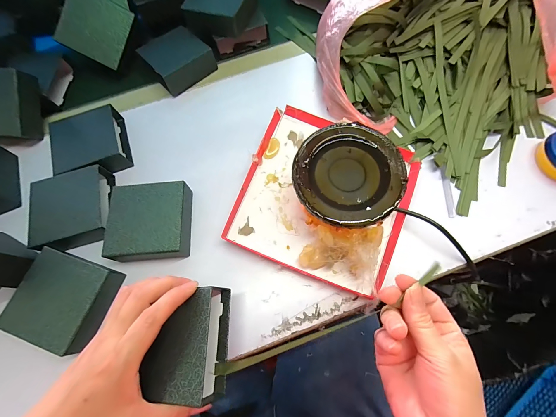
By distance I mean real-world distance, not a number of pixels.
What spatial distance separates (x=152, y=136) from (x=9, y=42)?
0.298 metres

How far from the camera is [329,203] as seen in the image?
27.1 cm

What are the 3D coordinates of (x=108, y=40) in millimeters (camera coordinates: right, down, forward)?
(-263, -261, 408)

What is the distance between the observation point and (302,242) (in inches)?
12.98

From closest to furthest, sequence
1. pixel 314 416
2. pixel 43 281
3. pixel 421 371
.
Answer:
pixel 421 371, pixel 43 281, pixel 314 416

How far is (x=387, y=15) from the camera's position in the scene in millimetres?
375

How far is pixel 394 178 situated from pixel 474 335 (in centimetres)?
76.0

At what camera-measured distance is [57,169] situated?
35.4cm

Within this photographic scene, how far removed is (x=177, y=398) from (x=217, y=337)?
5.6 centimetres

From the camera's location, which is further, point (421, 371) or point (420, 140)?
point (420, 140)

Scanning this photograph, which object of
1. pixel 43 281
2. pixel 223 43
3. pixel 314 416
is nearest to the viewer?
pixel 43 281

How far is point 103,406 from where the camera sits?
0.200 meters

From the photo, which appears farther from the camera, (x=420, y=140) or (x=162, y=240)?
(x=420, y=140)

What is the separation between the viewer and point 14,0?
42.7 centimetres

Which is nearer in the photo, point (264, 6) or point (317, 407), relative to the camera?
point (317, 407)

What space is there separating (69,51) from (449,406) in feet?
2.157

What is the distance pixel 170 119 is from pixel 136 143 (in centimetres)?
6.6

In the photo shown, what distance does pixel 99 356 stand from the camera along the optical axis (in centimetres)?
20.9

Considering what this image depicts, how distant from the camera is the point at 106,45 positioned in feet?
1.344

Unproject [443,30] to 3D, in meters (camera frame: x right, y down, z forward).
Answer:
(0.242, -0.261, 0.386)

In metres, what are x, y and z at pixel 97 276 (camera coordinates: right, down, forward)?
(-0.201, 0.076, 0.292)

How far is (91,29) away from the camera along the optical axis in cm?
40.0

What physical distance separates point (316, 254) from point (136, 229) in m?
0.215
